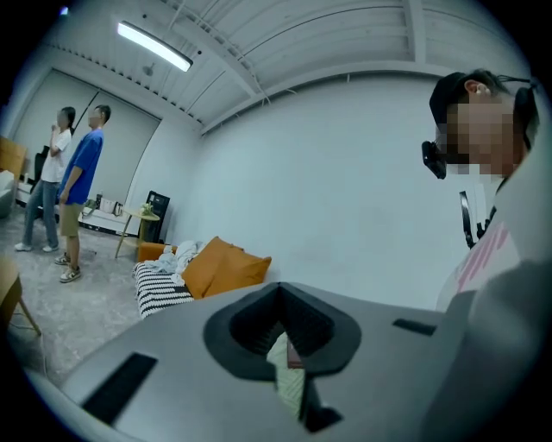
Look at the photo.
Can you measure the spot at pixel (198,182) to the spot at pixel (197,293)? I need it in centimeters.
172.3 cm.
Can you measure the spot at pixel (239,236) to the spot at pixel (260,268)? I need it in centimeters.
41.7 cm.
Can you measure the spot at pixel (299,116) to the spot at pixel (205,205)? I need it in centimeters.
144.7 cm.
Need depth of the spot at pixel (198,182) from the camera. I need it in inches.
72.9 in.
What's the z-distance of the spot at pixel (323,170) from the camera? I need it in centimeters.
79.3 cm.
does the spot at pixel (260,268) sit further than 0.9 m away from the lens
No.
